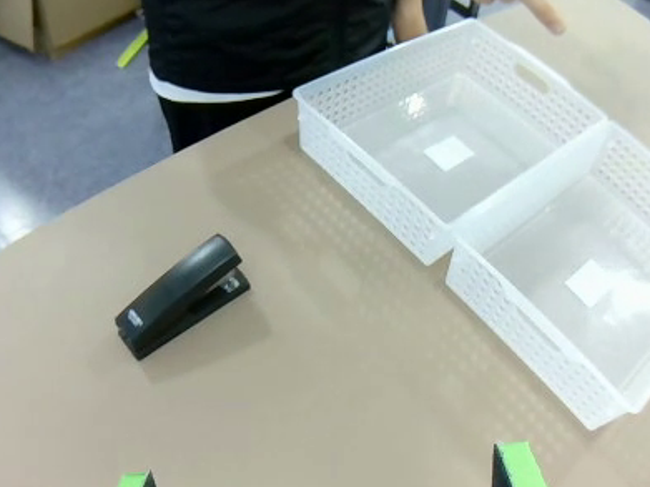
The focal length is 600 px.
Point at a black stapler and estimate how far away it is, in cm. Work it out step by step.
Position in the image: (205, 280)
Endpoints: (120, 336), (238, 258)
Span in the image = sqrt((238 - 120)**2 + (336 - 258)**2) = 141 px
Actual span ~ 11.4 cm
Distance from the camera = focal length * actual span / span in the image = 600 * 11.4 / 141 = 48.5 cm
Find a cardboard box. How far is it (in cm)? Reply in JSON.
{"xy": [54, 17], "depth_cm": 196.1}
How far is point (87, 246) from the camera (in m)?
0.552
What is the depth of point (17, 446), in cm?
44.8
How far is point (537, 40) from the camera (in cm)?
78.3
